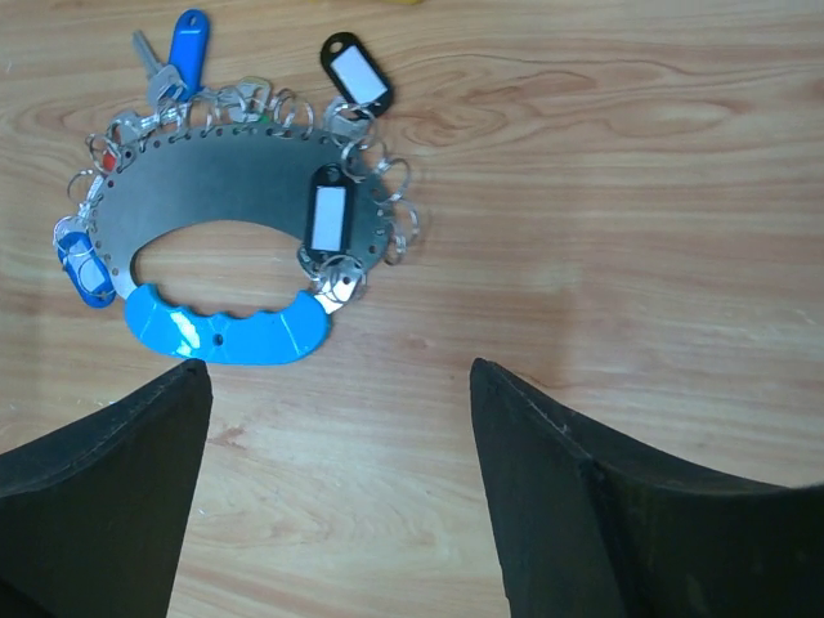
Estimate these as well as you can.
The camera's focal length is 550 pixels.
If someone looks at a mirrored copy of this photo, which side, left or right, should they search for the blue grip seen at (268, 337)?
right
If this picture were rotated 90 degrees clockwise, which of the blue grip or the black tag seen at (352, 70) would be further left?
the blue grip
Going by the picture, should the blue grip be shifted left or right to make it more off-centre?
left
